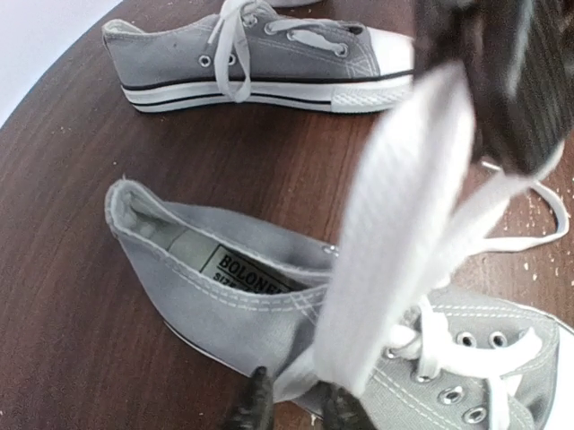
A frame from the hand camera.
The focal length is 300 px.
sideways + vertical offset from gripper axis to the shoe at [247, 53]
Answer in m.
left 0.032 meters; up 0.116 meters

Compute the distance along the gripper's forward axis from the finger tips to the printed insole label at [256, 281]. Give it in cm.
approx. 2.3 centimeters

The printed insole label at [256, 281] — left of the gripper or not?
yes

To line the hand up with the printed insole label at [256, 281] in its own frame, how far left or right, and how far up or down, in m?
left 0.015 meters; up 0.025 meters

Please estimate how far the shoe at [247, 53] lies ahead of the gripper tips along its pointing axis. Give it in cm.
approx. 13.4 centimeters

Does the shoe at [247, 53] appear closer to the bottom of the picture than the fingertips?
no

